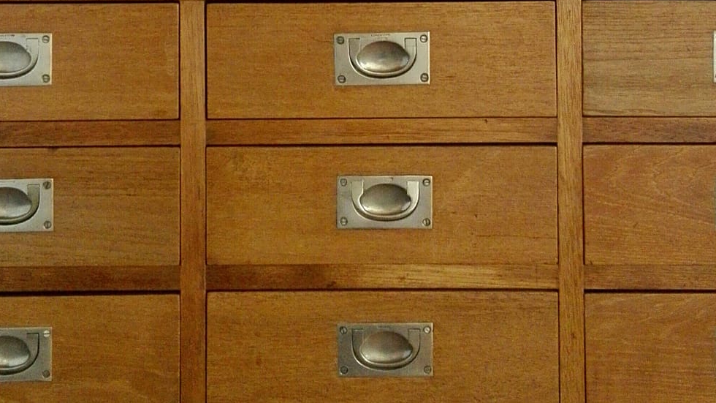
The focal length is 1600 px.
The physical length of the drawer at (453, 47) comes to roughly 0.33 m.
From the viewpoint of this photo, the drawer at (453, 47) is 1.53 m away.
